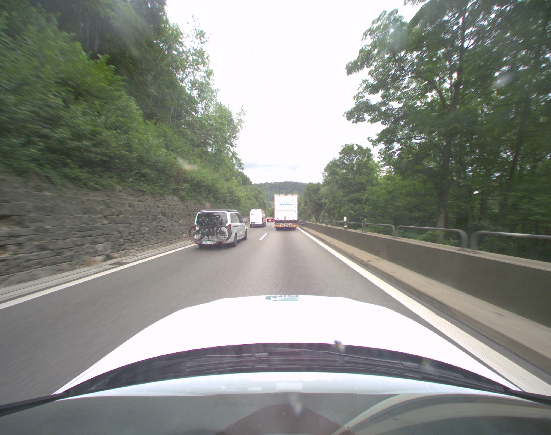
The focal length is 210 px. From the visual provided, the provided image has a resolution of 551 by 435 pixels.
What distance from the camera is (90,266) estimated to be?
257 inches

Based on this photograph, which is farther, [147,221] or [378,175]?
[378,175]

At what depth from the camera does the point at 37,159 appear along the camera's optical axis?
20.2 feet

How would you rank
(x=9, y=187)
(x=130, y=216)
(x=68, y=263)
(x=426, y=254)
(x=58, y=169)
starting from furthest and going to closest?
1. (x=130, y=216)
2. (x=58, y=169)
3. (x=68, y=263)
4. (x=9, y=187)
5. (x=426, y=254)

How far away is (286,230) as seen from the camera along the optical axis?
76.1 feet

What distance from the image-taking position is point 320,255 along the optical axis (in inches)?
318

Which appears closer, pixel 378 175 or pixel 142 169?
pixel 142 169

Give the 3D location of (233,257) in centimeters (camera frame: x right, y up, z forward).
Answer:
(-158, -149, 796)

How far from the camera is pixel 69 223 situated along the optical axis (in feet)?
20.9

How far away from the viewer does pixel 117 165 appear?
29.5ft

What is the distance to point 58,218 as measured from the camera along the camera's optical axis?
6.08 meters

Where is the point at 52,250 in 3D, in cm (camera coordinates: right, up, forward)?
(-596, -87, 571)

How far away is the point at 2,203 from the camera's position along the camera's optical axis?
16.3 ft

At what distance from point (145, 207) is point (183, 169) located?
19.2 feet

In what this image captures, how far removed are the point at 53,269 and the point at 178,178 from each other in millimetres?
9961

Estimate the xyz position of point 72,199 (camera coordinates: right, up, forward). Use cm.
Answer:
(-635, 55, 665)

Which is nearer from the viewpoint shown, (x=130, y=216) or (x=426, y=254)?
(x=426, y=254)

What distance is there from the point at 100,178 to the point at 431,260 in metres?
10.9

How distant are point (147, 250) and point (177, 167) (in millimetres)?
7034

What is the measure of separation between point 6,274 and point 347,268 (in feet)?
26.7

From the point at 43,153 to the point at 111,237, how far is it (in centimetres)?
306

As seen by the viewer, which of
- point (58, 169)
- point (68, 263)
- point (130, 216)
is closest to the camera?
point (68, 263)

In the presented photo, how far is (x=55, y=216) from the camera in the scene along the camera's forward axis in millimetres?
6017
